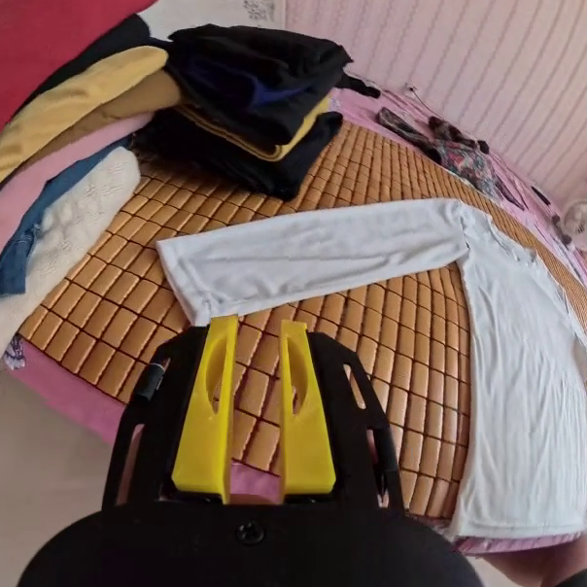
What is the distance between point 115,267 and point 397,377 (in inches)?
15.01

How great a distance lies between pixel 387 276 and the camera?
1.351ft

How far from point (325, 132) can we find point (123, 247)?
14.88 inches

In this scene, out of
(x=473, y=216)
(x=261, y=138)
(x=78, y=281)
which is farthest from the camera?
(x=473, y=216)

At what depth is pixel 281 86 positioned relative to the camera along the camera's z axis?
11.65 inches

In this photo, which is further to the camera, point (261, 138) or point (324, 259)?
point (324, 259)

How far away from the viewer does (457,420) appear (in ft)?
1.025

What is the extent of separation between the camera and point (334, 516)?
4.6 cm

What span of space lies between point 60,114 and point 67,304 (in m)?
0.210

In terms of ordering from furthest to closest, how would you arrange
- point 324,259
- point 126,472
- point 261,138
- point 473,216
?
point 473,216 > point 324,259 > point 261,138 > point 126,472

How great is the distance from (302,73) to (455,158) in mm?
770

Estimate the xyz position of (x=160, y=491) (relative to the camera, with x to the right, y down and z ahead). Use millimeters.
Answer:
(-31, 47, 50)

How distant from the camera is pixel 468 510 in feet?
0.768

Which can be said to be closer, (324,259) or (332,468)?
(332,468)

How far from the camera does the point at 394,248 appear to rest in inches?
17.94

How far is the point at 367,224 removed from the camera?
46.8cm

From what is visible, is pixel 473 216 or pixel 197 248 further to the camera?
pixel 473 216

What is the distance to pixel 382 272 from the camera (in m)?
0.413

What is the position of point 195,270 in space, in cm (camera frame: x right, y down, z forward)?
(-11.9, -2.9, 32.3)

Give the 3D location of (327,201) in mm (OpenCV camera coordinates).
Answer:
(65, -172, 503)

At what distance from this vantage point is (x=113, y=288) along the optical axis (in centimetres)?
28.1

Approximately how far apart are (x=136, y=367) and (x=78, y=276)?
0.149 m

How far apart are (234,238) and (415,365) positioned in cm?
29.8
